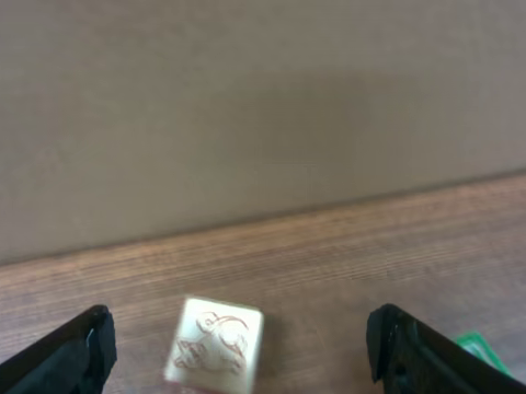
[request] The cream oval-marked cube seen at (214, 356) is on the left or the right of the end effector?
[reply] Left.
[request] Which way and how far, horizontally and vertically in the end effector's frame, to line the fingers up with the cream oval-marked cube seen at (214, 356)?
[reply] 12 mm to the left, 41 mm down.
